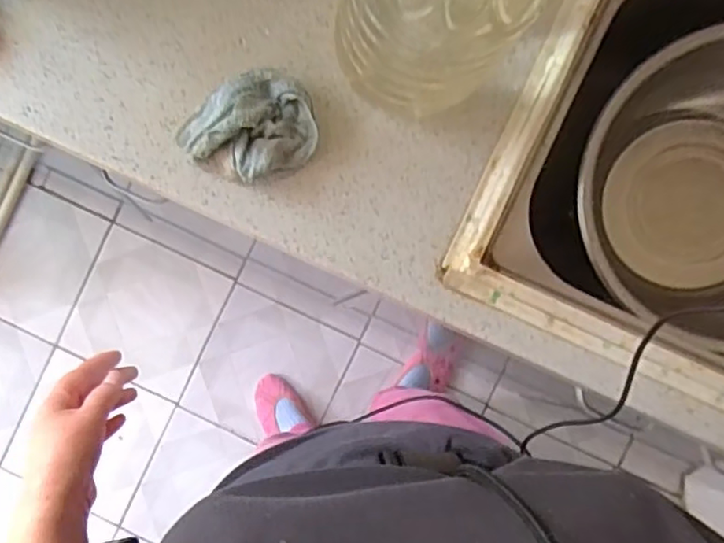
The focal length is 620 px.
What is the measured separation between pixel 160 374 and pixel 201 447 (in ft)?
0.60

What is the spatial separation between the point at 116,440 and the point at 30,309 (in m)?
0.34

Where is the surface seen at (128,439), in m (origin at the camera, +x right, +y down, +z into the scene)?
(-0.499, 0.359, 1.231)

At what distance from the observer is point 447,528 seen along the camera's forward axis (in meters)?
0.29

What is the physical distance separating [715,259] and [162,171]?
69.2 centimetres

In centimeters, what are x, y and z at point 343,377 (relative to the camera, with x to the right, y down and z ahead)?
(-4.9, 23.2, 134.2)

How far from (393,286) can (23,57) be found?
0.47 m

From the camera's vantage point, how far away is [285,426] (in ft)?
4.22

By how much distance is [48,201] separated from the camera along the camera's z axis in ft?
4.10

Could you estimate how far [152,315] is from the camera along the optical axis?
128.7cm

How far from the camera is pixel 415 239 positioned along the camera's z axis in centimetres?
69.9

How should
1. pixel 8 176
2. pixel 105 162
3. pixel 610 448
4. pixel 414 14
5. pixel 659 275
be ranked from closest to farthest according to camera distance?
pixel 414 14
pixel 105 162
pixel 659 275
pixel 8 176
pixel 610 448

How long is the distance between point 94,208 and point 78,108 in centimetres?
67.1

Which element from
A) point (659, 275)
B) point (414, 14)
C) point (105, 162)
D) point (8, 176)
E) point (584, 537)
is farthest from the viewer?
point (8, 176)

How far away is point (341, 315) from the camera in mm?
1325

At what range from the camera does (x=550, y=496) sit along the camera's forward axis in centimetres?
31.7

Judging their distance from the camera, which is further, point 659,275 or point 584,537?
point 659,275

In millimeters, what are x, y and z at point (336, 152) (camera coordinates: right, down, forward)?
(-34, -124, 691)

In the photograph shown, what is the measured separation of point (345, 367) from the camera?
1.34 m

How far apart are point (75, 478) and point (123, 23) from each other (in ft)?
1.61

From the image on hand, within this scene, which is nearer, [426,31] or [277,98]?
[426,31]

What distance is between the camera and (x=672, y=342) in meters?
0.72

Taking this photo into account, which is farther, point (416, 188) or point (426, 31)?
point (416, 188)
